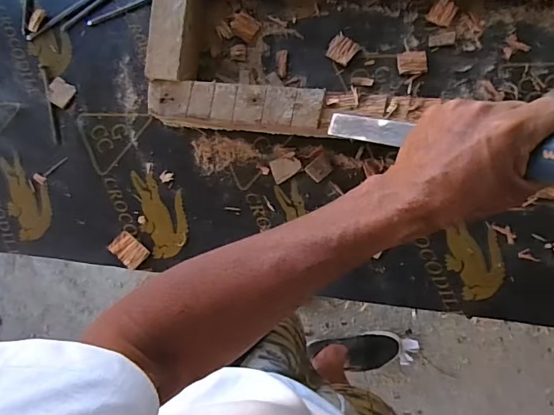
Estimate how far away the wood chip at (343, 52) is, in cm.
49.1
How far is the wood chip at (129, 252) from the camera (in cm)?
52.8
